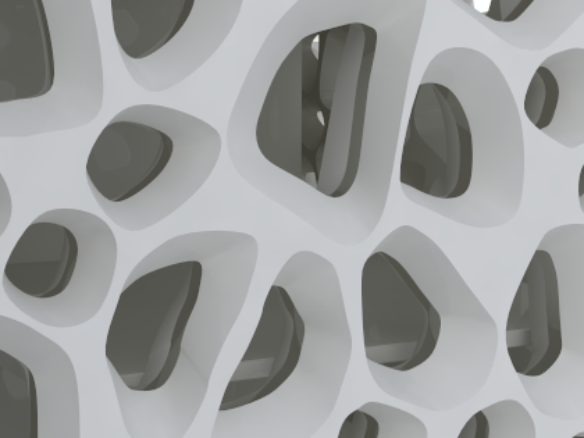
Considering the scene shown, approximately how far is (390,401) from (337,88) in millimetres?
311

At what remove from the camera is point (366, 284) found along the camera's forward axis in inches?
69.2

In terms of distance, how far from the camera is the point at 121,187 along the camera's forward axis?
2.01 m

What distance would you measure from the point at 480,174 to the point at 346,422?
48.7 inches

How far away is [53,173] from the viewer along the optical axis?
38.1 inches

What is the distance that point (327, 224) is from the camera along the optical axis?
3.70 feet

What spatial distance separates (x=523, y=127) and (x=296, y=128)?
0.99 metres

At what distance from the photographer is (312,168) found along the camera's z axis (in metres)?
2.51

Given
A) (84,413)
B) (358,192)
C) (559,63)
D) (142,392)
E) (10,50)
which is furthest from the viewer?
(10,50)

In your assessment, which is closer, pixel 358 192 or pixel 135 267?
pixel 135 267

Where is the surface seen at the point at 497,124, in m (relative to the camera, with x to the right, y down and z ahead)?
(0.20, -0.09, 1.23)

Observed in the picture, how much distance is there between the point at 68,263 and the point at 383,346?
386mm

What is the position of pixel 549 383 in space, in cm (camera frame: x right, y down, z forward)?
(27, 17, 132)

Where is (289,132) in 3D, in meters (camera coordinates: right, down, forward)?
(0.00, -0.15, 2.17)

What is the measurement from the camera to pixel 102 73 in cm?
98

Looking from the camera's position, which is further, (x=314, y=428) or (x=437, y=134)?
(x=437, y=134)

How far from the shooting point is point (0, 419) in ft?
6.37

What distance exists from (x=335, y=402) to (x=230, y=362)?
0.12 meters

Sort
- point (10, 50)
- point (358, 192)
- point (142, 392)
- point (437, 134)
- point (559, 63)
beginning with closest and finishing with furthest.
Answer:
point (142, 392) < point (358, 192) < point (559, 63) < point (10, 50) < point (437, 134)

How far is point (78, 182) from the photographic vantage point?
980 millimetres

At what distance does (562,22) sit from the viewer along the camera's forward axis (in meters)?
1.24

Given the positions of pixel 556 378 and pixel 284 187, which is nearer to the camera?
pixel 284 187

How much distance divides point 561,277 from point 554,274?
63 mm
